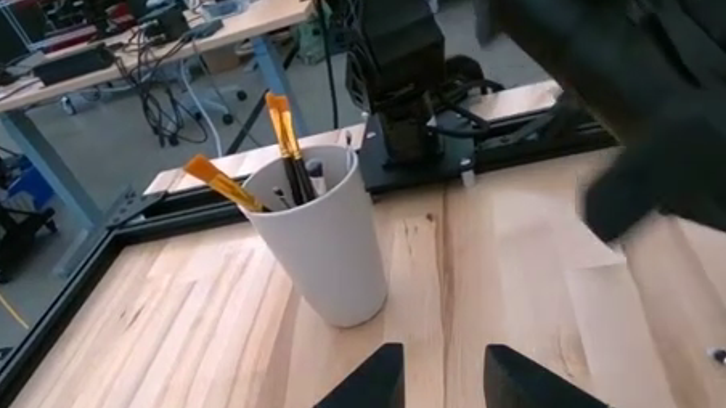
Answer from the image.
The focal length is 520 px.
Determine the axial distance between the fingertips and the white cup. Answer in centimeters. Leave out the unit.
23.4
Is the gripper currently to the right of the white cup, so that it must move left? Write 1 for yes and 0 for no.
1
